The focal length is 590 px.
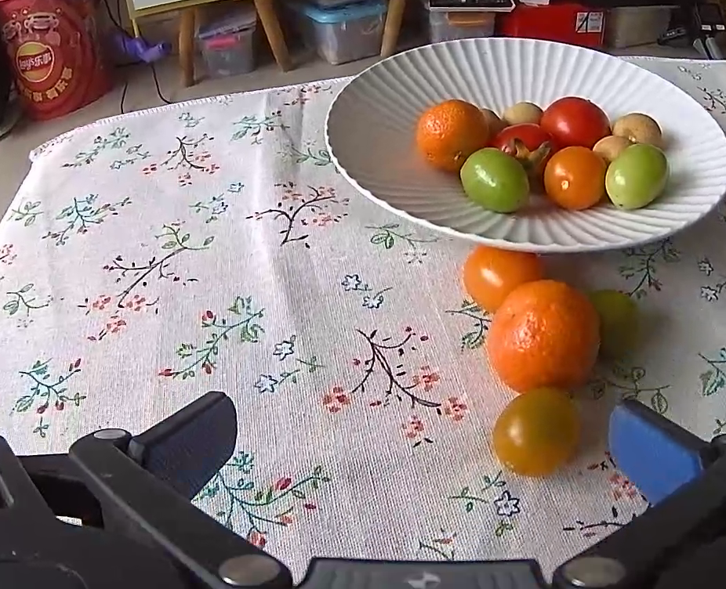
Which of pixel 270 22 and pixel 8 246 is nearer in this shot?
pixel 8 246

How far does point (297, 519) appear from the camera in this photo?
0.612ft

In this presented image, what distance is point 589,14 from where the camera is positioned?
1.13 metres

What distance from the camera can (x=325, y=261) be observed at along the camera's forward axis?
27.1 centimetres

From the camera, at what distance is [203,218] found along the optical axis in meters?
0.31

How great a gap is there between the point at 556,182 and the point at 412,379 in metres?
0.11

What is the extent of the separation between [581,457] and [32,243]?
0.31m

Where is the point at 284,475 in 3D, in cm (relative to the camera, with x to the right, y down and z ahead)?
(-2.8, 6.3, 19.7)

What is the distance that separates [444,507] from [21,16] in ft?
4.23

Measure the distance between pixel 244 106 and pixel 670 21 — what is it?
50.08 inches

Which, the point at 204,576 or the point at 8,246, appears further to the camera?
the point at 8,246

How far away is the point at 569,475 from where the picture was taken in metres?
0.19

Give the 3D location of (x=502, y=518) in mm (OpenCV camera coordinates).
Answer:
(45, 75, 180)

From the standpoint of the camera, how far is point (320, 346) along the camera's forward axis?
23.9cm

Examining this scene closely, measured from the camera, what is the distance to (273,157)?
33.5cm

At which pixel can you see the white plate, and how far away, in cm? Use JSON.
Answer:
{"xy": [379, 170], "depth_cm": 27.1}

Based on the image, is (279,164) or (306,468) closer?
(306,468)

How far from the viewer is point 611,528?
17.1 cm
